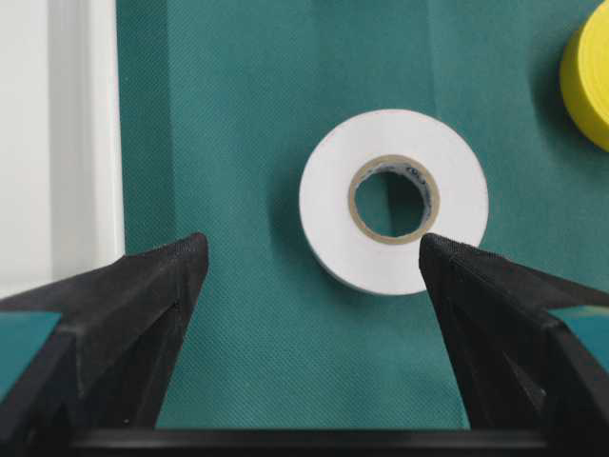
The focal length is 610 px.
Of the two, the point at (500,258) and the point at (375,39), which is closest to the camera?
Answer: point at (500,258)
The point at (410,101) is how far from the camera (inches)? Just the number.
Answer: 10.5
Does the point at (479,142) lie beyond 24 inches of the camera?
Answer: no
Quick sanity check: the point at (210,179) more than 7 inches out from the camera?
Answer: yes
Report the depth value at the point at (366,115). Use inches. Just the number.
Answer: 9.7
